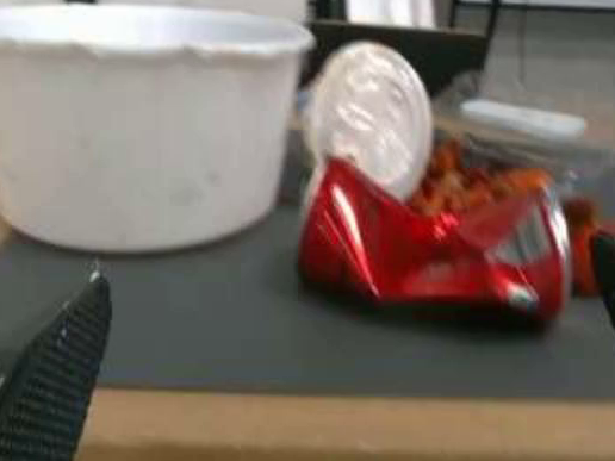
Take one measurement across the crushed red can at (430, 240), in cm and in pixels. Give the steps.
Physical size ≈ 12.3 cm
Edges: (304, 221), (568, 261)
Size in pixels = sqrt((568 - 304)^2 + (261 - 221)^2) = 267 px
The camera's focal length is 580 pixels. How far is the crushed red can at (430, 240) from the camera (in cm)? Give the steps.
Depth = focal length * physical size / size in pixels = 580 * 12.3 / 267 = 26.7 cm
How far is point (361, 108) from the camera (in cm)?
38.4
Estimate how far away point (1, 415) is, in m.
0.080
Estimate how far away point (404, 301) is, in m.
0.301
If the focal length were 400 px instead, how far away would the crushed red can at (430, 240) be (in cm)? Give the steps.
Depth = focal length * physical size / size in pixels = 400 * 12.3 / 267 = 18.4 cm
